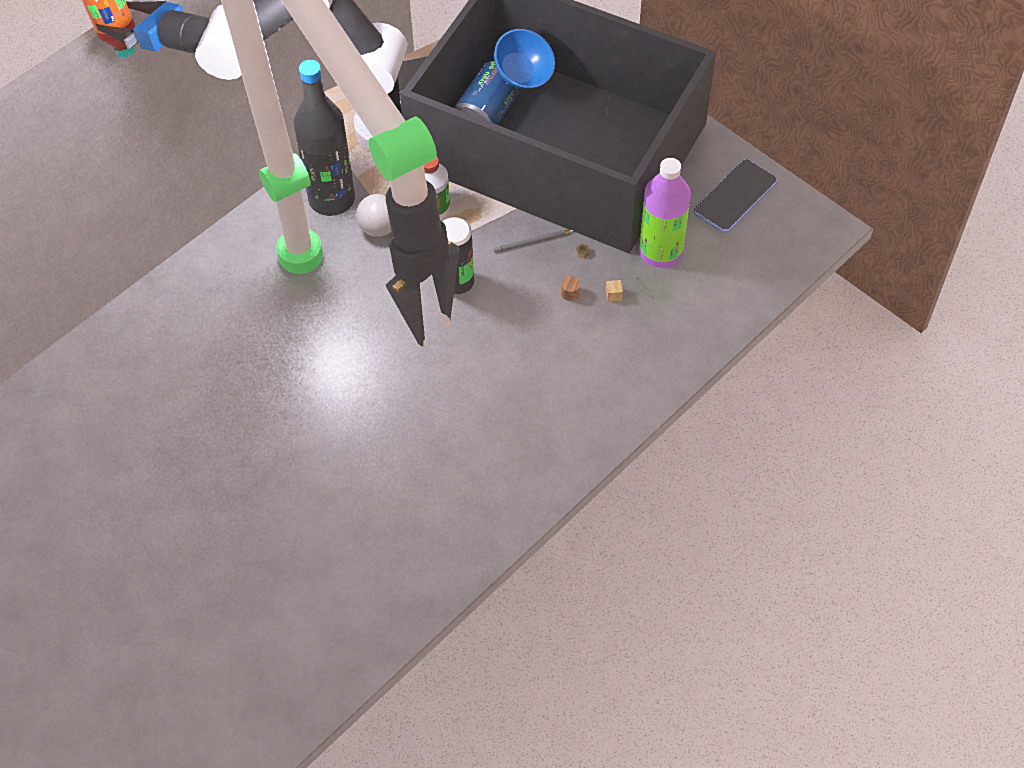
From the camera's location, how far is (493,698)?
9.246ft

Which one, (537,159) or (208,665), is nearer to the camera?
(208,665)

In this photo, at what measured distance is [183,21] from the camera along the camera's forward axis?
2.44m

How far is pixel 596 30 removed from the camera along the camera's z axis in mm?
2582

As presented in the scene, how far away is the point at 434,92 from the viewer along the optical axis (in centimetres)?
256.2

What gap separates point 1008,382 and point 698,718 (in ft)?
3.11

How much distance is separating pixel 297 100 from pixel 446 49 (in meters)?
0.65

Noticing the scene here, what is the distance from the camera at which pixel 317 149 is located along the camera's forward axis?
7.944 ft

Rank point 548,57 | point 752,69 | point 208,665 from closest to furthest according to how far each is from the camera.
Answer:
1. point 208,665
2. point 548,57
3. point 752,69

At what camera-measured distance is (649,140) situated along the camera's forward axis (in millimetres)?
2630

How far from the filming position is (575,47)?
8.658 feet

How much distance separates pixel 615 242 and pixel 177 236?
995 mm

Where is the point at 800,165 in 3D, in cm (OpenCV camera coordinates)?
(56.9, -43.1, 315.1)

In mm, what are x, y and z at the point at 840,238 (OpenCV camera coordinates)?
(519, -230, 2525)

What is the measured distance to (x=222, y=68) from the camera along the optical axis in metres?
2.42

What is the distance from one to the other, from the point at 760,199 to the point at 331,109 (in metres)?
0.70

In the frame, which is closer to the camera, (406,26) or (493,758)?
(493,758)
